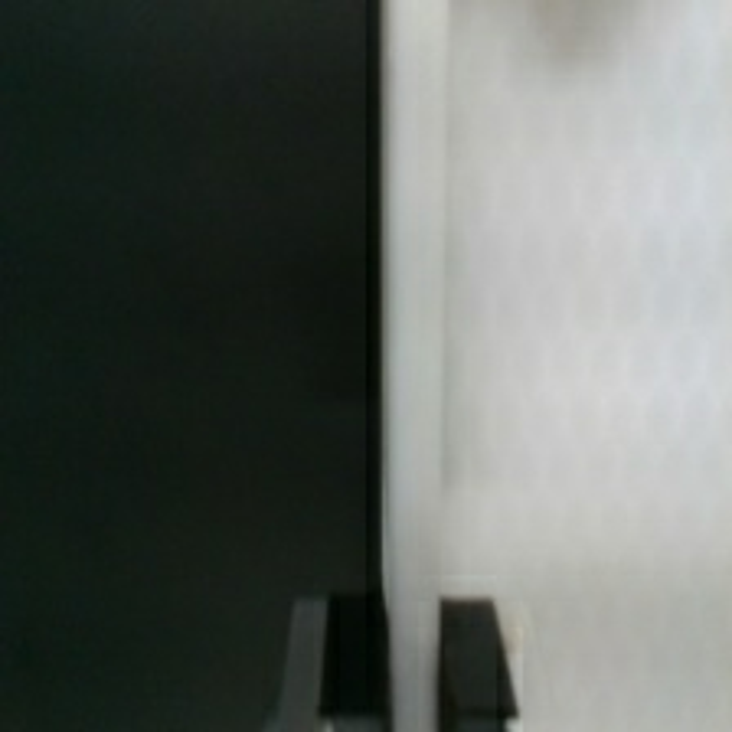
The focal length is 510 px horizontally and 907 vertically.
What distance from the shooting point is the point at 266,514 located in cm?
11.9

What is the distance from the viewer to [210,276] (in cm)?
11.1

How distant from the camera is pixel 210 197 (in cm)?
10.9

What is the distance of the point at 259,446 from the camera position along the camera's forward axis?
11.6cm

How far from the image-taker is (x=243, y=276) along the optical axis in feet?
0.366

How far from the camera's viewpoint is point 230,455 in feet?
0.382

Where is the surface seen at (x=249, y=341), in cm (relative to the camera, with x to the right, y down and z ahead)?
(-2.7, -0.2, 11.3)

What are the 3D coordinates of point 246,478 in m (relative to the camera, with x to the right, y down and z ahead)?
(-0.028, 0.015, 0.117)

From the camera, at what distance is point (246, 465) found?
0.384ft

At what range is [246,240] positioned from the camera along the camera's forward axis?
11.1 centimetres

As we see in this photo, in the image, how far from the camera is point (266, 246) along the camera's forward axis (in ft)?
0.364

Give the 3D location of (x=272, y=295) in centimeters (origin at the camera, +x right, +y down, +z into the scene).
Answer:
(-2.1, -0.8, 11.2)
